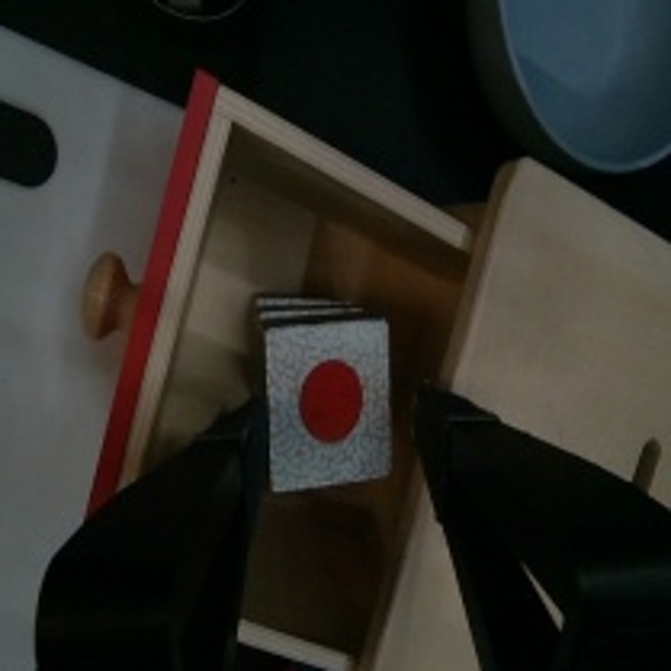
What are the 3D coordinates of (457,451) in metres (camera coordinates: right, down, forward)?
(0.027, 0.020, 0.114)

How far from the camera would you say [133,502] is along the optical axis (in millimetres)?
87

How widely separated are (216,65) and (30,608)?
0.717ft

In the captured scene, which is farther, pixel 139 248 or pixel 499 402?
pixel 139 248

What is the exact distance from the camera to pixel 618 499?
0.083 metres

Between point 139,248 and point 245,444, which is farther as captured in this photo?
point 139,248

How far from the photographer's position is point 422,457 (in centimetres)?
14.1

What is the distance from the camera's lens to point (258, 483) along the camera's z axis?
5.44 inches

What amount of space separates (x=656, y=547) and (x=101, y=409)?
0.230 meters

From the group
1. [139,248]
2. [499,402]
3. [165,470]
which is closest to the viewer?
[165,470]

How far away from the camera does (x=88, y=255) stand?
230 mm

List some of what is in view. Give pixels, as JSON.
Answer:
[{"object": "pale wooden box", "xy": [595, 296]}, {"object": "red-centred toy sushi roll", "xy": [322, 386]}]

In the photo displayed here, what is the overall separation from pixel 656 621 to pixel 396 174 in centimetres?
21.4

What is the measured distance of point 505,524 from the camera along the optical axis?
9.3cm

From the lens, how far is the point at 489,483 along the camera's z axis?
9.8 cm

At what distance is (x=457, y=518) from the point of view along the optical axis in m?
0.120

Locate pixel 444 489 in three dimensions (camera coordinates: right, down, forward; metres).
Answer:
(0.027, 0.029, 0.125)

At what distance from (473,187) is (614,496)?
0.211 m
